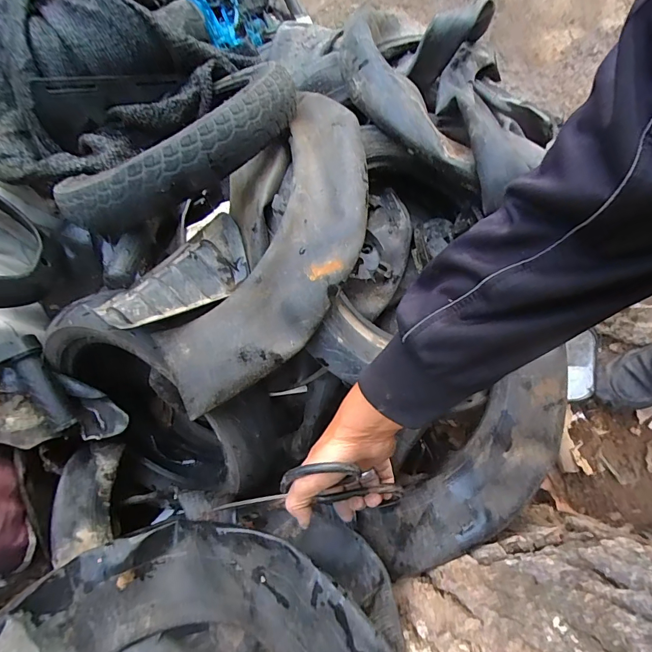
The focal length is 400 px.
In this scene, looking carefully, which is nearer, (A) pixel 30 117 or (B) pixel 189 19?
(A) pixel 30 117

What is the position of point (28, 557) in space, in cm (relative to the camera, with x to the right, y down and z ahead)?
(-37.7, 29.4, 52.7)

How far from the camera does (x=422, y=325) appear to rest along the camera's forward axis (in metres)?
0.307

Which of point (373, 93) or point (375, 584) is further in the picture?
point (373, 93)

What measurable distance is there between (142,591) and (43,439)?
0.236 meters

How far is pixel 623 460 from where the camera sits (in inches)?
27.91

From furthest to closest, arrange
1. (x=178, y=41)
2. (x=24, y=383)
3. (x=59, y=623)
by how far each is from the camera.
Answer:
(x=178, y=41) > (x=24, y=383) > (x=59, y=623)

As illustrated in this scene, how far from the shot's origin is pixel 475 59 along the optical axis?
0.678 meters

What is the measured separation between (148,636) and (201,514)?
13.4 centimetres

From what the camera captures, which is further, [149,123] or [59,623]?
[149,123]

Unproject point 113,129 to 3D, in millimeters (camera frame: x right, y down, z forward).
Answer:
(-323, -301, 630)

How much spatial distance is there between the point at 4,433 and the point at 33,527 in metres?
0.127

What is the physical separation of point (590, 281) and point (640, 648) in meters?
0.230

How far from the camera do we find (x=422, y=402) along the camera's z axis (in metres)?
0.342

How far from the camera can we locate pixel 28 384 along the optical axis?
532 millimetres

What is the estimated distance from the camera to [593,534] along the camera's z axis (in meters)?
0.431

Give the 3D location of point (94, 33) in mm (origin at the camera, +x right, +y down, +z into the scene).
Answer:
(-320, -407, 576)

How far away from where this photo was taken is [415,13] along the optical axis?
3.051ft

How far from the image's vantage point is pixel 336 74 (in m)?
0.671

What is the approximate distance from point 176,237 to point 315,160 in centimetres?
20.8

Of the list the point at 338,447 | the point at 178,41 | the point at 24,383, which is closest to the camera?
the point at 338,447

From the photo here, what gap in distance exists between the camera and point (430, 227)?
23.14 inches

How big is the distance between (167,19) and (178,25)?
16 millimetres
